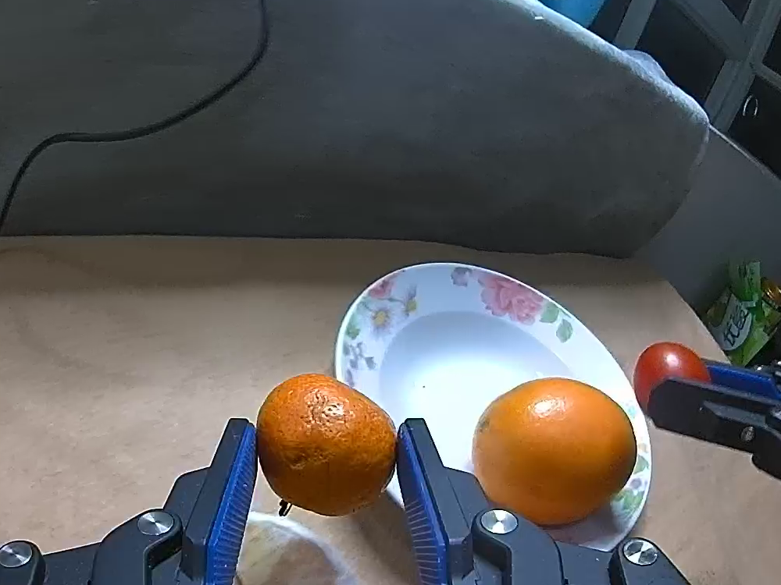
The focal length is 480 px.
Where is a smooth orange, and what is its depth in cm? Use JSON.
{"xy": [554, 450], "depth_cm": 16.4}
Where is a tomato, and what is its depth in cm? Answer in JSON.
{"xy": [669, 372], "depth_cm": 13.7}
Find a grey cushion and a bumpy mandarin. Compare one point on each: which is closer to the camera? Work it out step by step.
Grey cushion: pixel (259, 103), depth ≈ 23.4 cm
Bumpy mandarin: pixel (326, 444), depth ≈ 11.1 cm
Comparison: 11.1 < 23.4
Closer: bumpy mandarin
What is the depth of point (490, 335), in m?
0.271
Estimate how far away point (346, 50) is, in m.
0.224
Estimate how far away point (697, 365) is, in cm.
13.8
